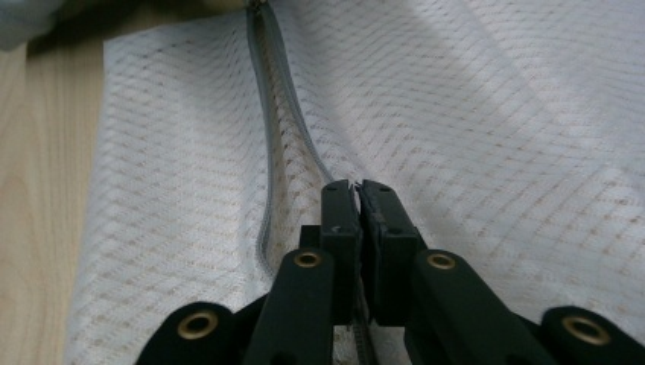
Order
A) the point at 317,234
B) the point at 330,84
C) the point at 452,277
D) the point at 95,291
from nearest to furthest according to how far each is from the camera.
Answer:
1. the point at 452,277
2. the point at 317,234
3. the point at 95,291
4. the point at 330,84

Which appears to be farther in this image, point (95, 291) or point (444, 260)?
point (95, 291)

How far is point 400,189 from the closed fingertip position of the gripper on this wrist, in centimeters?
2.0

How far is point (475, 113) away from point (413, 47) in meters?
0.045

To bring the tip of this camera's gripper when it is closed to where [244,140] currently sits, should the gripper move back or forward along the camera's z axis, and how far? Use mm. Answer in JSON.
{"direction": "forward", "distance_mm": 20}

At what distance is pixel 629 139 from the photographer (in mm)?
124

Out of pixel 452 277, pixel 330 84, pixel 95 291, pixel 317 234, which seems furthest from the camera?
pixel 330 84

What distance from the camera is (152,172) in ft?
0.427

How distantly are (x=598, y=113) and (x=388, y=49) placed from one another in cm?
8.9

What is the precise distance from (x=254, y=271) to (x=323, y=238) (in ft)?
0.109

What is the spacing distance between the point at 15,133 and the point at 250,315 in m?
0.154

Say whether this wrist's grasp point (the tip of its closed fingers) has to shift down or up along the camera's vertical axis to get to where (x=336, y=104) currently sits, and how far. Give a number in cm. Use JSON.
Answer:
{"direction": "up", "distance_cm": 4.0}

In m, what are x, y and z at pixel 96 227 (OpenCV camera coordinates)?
(-0.082, 0.016, 0.119)

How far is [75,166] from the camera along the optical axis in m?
0.134

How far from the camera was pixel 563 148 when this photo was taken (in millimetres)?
123

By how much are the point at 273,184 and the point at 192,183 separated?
0.033m

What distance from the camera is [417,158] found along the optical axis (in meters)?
0.122

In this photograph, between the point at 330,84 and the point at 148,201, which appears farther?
the point at 330,84

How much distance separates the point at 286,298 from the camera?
0.058 metres

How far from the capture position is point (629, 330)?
79 millimetres

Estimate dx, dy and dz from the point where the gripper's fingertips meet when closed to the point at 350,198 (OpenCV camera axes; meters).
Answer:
(-0.001, -0.002, -0.022)

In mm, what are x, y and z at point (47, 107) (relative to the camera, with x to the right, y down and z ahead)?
(-127, -35, 152)

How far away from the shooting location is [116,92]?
0.155 meters

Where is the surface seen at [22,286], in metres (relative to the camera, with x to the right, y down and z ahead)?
(-0.100, 0.035, 0.110)

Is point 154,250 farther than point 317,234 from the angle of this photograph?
Yes

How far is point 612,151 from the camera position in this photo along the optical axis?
12.1cm
